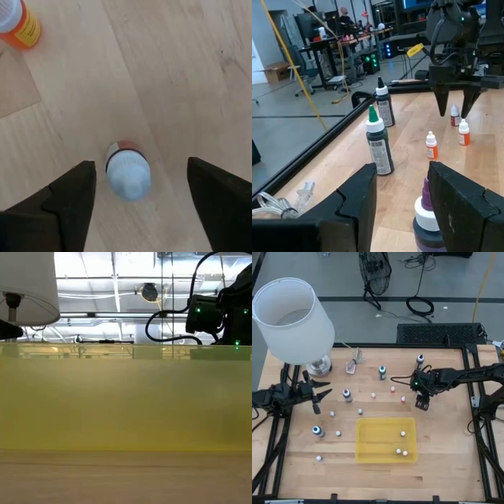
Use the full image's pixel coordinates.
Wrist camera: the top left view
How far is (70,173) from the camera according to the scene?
0.273ft

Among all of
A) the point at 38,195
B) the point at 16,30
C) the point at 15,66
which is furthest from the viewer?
the point at 15,66

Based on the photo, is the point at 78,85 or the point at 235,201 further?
the point at 78,85

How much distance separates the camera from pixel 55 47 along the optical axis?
0.11 metres

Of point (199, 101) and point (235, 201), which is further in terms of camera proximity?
point (199, 101)

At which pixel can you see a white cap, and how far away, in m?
(128, 171), 0.083 m

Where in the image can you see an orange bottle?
[0,17]

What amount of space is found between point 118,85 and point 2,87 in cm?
5.8

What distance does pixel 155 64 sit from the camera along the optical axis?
0.12m

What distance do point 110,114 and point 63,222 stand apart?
65mm

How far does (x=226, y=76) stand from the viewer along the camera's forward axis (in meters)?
0.12

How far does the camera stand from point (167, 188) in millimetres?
122

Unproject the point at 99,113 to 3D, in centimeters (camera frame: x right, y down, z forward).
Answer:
(-1.4, -0.6, 11.6)

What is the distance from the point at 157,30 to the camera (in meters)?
0.12

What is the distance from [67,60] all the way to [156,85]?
0.05 meters

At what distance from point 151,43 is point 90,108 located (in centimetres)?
4.5

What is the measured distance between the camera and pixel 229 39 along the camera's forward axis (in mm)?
119

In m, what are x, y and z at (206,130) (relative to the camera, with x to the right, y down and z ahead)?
(0.043, 0.002, 0.121)

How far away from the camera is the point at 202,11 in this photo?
4.60 inches
